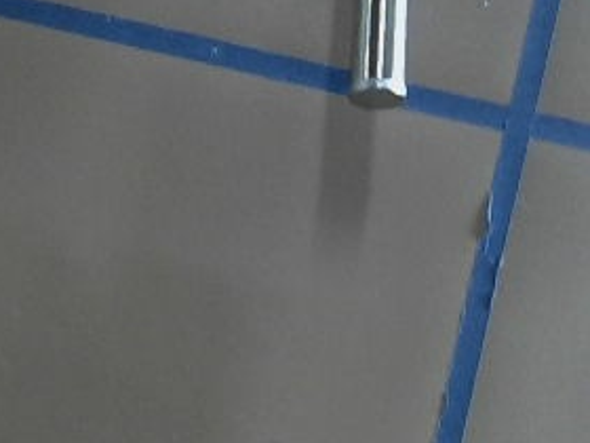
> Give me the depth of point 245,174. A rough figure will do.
Approximately 15 inches
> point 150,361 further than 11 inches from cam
Yes
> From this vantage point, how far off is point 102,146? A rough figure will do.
Approximately 15 inches
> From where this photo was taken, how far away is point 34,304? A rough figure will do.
Approximately 14 inches
